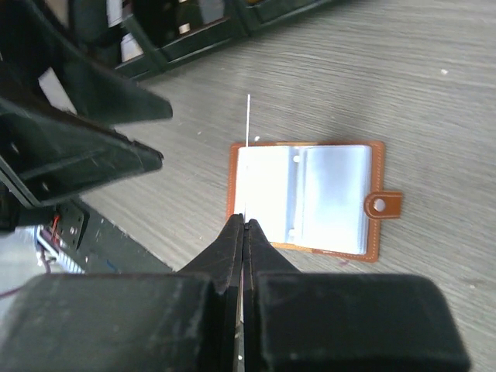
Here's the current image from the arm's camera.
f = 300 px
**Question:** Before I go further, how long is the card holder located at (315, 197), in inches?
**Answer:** 6.7 in.

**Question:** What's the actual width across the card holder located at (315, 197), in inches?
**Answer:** 4.1 in.

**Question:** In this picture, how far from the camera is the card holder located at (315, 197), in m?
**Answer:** 0.277 m.

